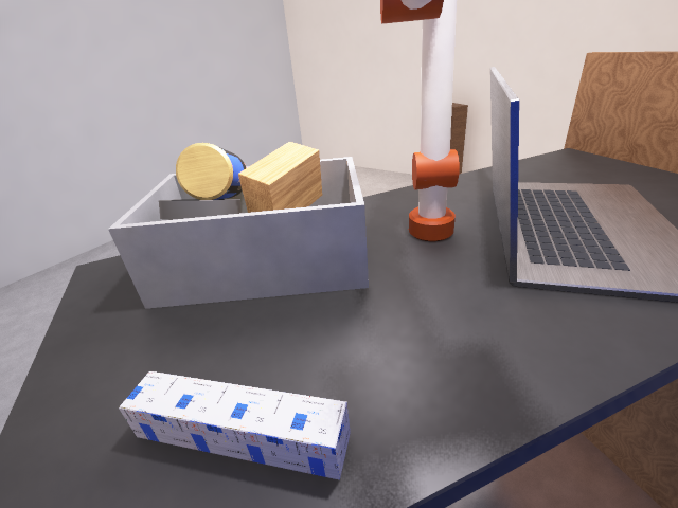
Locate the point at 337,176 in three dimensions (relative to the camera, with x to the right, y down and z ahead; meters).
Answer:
(-0.003, -0.129, 0.592)

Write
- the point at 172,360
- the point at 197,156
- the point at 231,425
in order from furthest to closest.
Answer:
1. the point at 197,156
2. the point at 172,360
3. the point at 231,425

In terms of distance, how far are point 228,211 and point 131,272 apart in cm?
14.1

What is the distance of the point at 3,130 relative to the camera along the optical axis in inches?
78.67

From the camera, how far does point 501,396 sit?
32.1 cm

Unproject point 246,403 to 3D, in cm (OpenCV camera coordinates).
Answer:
(-7.4, 12.0, 28.6)

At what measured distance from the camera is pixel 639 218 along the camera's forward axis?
549mm

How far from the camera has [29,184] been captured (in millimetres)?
2146

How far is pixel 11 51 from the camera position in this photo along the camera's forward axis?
194.3 centimetres

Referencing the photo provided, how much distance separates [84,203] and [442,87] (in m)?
2.67

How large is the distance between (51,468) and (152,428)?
9.0 cm

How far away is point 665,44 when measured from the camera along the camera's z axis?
1972 mm

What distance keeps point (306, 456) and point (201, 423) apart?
0.09 m

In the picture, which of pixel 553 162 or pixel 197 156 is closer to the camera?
pixel 197 156

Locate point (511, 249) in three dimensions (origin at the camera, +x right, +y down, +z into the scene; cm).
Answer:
(20.5, -0.6, 42.5)

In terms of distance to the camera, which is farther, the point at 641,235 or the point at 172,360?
the point at 641,235

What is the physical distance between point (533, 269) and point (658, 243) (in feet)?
0.62

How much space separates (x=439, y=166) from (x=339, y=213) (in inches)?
7.35

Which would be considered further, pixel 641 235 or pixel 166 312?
pixel 641 235

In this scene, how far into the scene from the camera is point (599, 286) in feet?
1.38

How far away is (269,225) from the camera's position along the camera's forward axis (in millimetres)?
422

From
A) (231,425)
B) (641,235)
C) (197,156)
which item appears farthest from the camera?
(641,235)

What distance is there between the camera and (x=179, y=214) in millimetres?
445
